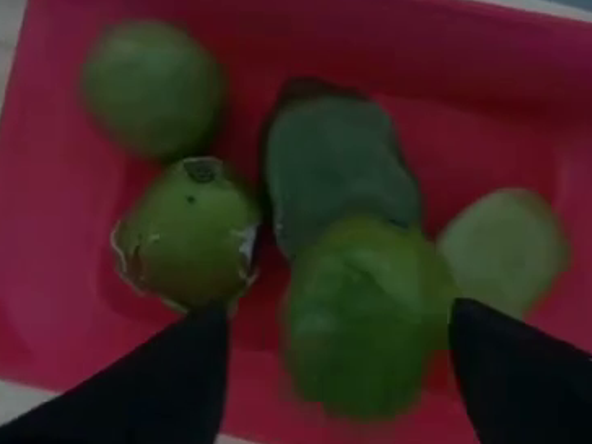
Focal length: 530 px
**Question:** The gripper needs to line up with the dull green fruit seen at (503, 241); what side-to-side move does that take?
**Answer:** 51 mm to the right

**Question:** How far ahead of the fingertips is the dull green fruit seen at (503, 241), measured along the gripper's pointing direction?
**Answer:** Approx. 51 mm

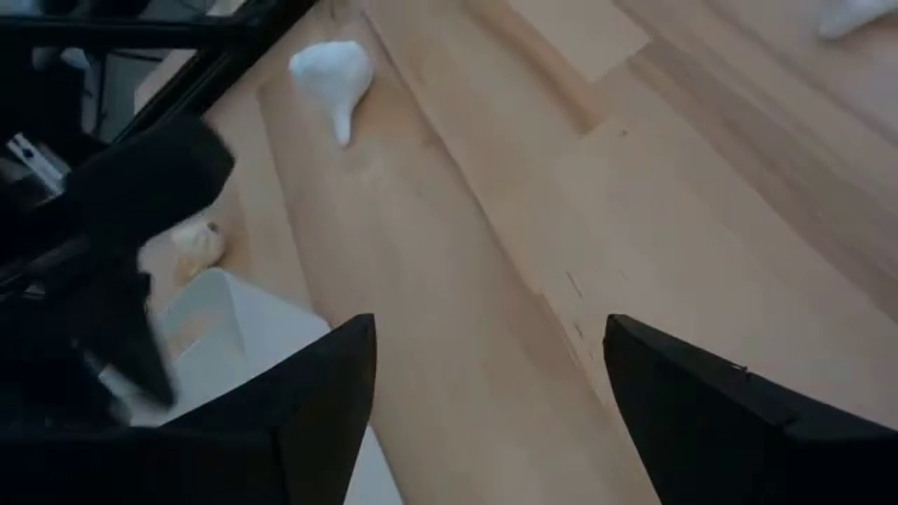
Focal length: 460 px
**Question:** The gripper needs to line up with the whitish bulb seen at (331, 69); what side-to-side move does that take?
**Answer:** 101 mm to the left

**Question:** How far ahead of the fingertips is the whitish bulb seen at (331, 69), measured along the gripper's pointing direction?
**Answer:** Approx. 265 mm

